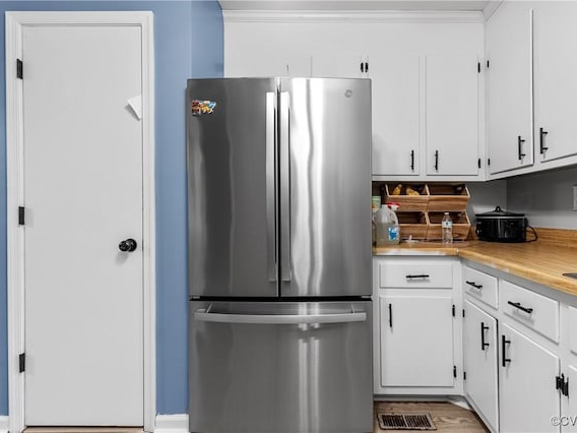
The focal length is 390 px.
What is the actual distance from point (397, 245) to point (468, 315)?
0.51m

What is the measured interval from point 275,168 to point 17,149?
4.12 ft

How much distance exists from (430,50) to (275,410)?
228cm

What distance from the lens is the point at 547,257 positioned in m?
1.65

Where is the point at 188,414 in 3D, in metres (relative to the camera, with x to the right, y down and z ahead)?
(-0.48, 0.95, 1.87)

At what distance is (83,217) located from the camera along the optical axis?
1.87 m

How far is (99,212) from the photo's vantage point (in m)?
1.87

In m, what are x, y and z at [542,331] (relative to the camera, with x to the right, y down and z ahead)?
(0.85, 0.38, 1.29)

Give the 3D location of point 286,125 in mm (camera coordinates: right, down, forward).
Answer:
(-7, -414, 1761)

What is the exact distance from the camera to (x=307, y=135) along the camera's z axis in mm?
1778

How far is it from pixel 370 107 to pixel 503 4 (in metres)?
1.15

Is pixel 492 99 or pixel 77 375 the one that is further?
pixel 492 99

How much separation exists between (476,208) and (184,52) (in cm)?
213

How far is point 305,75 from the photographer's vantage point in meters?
2.47

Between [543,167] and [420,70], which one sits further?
[420,70]

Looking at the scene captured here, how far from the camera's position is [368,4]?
239cm

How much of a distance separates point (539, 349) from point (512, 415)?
0.39 metres

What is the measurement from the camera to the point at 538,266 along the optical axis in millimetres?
1375

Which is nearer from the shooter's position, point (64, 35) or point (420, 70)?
point (64, 35)

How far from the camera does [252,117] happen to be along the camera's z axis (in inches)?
69.8

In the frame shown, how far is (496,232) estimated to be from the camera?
2.33 metres
